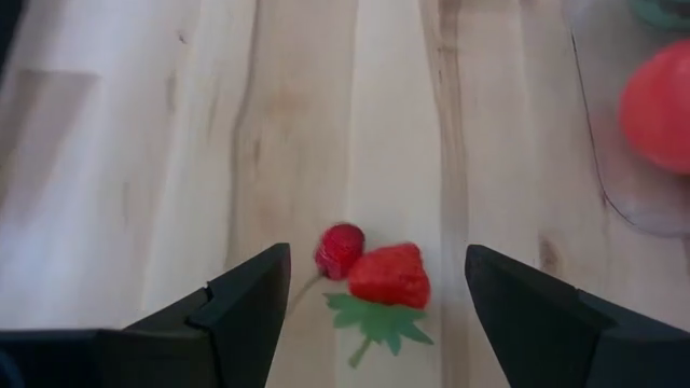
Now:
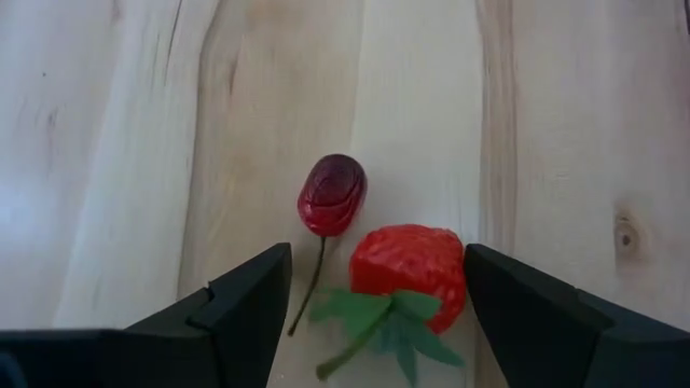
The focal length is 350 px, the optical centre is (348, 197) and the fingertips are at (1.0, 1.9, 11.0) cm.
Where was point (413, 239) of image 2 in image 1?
[392, 257]
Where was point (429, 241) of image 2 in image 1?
[403, 257]
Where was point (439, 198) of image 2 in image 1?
[410, 235]
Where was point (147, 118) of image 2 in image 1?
[195, 183]
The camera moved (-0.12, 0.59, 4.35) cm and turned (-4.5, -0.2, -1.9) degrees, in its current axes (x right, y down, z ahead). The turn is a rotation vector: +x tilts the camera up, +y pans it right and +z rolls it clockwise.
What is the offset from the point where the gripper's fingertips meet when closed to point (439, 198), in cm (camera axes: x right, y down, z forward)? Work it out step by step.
In image 1: (410, 235)
Lens distortion: small
With the camera's turn undone = (410, 235) rotated by (4.5, 0.2, 1.9) degrees = (410, 209)
Parallax in x = 410 - 439 = -29 px
Pixels from centre = 410 - 348 = 62 px
Depth = (focal length * move right - pixels from centre * move ahead) / parallax = (350 * (-0.12) - 62 * 4.35) / (-29) = (-42 - 269.7) / (-29) = -311.7 / (-29) = 10.7 cm
Right of the camera = (x - centre x) * depth / focal length = (439 - 348) * 10.7 / 350 = 2.8 cm
Down from the camera = (y - centre y) * depth / focal length = (198 - 197) * 10.7 / 350 = 0.0 cm
Offset = (right, down, depth) - fingertips = (2.8, 0.0, 10.7) - (1.0, 1.9, 11.0) = (1.8, -1.9, -0.3) cm
If I closed now, would that point be between the fingertips? maybe
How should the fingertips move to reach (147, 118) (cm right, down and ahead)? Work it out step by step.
In image 1: (195, 183)
Lens distortion: small
With the camera's turn undone = (195, 183) rotated by (4.5, 0.2, 1.9) degrees = (196, 150)
Parallax in x = 196 - 147 = 49 px
Pixels from centre = 196 - 348 = -152 px
Depth = (focal length * move right - pixels from centre * move ahead) / parallax = (350 * (-0.12) - (-152) * 4.35) / 49 = (-42 - (-661.2)) / 49 = 619.2 / 49 = 12.6 cm
Right of the camera = (x - centre x) * depth / focal length = (147 - 348) * 12.6 / 350 = -7.2 cm
Down from the camera = (y - centre y) * depth / focal length = (118 - 197) * 12.6 / 350 = -2.8 cm
Offset = (right, down, depth) - fingertips = (-7.2, -2.8, 12.6) - (1.0, 1.9, 11.0) = (-8.2, -4.7, 1.6) cm
If I closed now, would that point be between the fingertips? no
